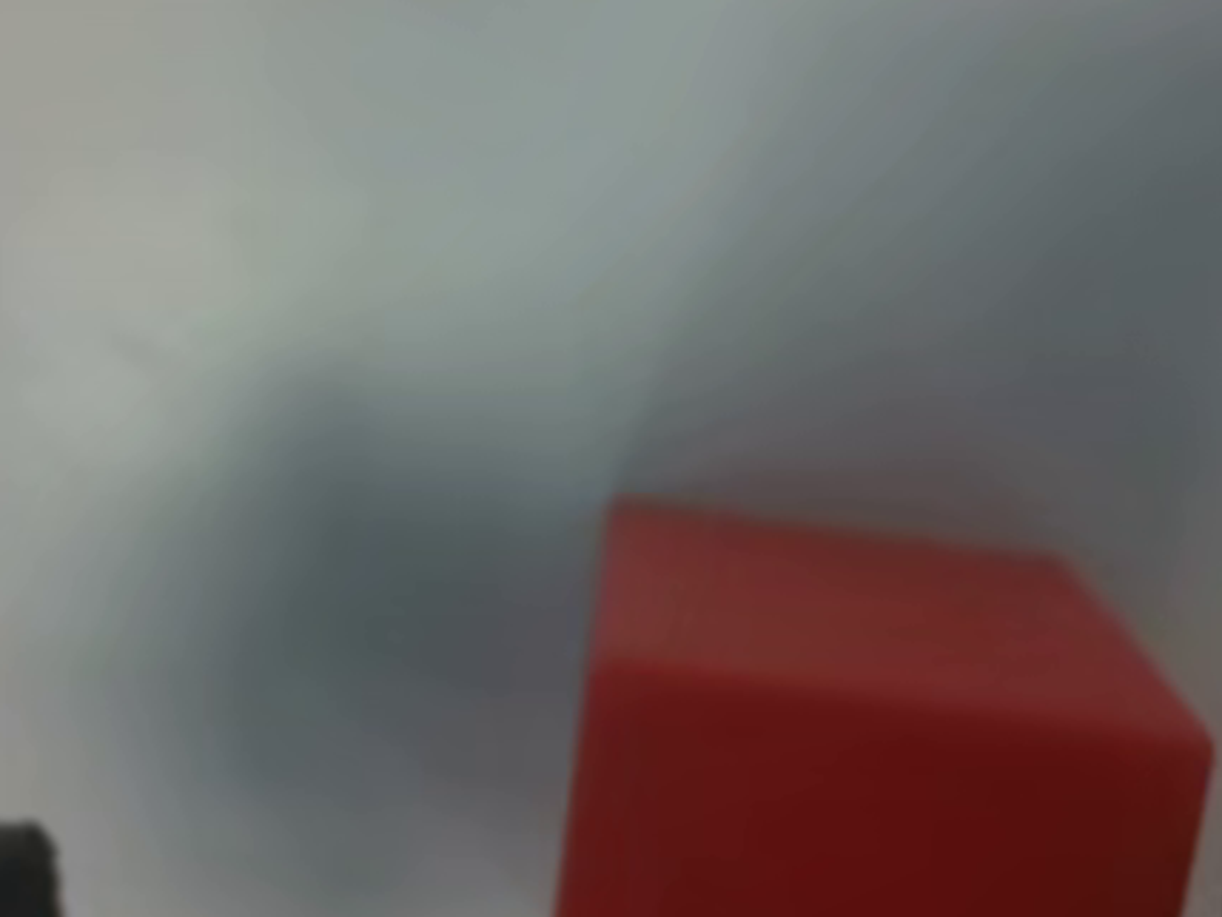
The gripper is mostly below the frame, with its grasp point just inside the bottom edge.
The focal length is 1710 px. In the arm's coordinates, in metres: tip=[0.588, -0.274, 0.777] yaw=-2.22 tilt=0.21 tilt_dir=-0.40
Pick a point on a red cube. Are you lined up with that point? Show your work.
Red cube: at (893, 787)
Where the gripper would land: (627, 898)
Error right in the picture ≈ 0.017 m
Error up in the picture ≈ 0.013 m
Picture right, in the arm's axes = (cos(yaw), sin(yaw)) = (cos(-2.22), sin(-2.22)) = (-0.605, -0.797)
Picture up, in the arm's axes = (-sin(yaw), cos(yaw)) = (0.797, -0.605)
Move = error right · picture right + error up · picture up = 0.017 · (-0.605, -0.797) + 0.013 · (0.797, -0.605) = (0.000, -0.021) m
Target = tip + move = (0.588, -0.274) + (0.000, -0.021) = (0.588, -0.295) m
Length of the move = √(0.000² + (-0.021)²) = 0.021 m
Lined up (within 0.02 m)? 0.021 ≥ 0.02, so no
